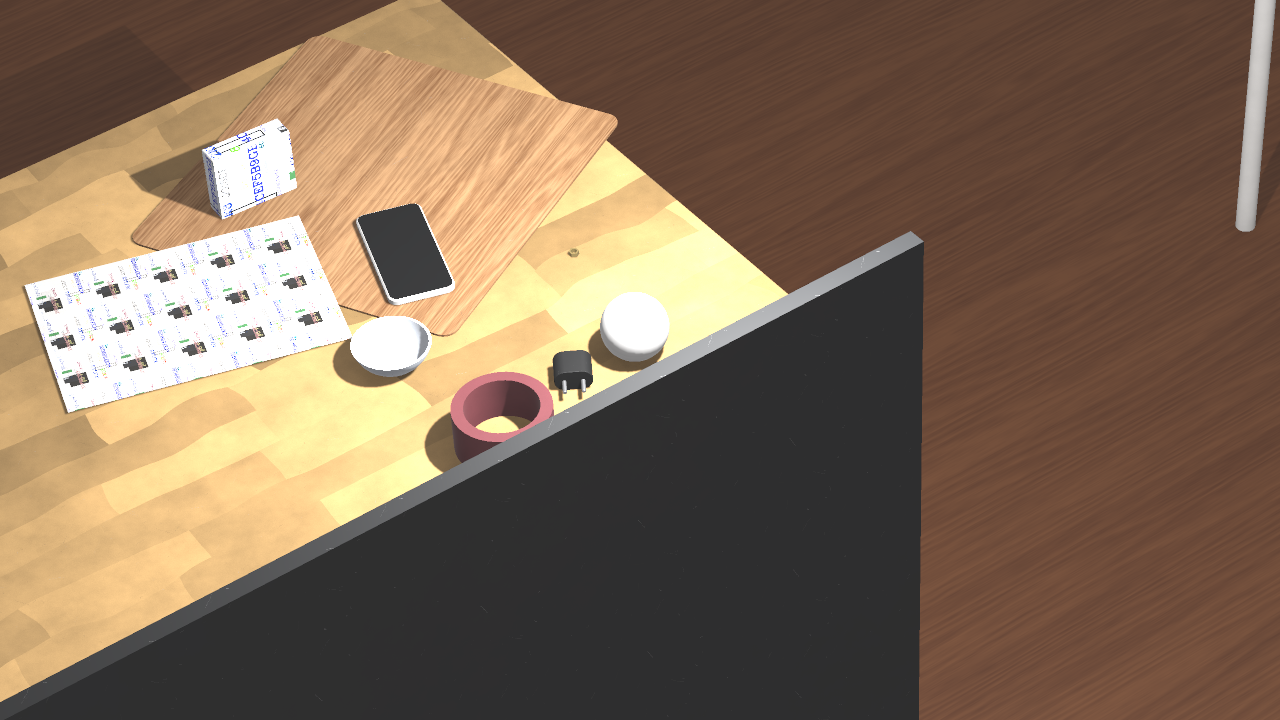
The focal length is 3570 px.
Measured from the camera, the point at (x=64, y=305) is 12.1ft away.
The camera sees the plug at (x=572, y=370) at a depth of 11.6ft.
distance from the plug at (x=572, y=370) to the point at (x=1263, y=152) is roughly 6.4ft
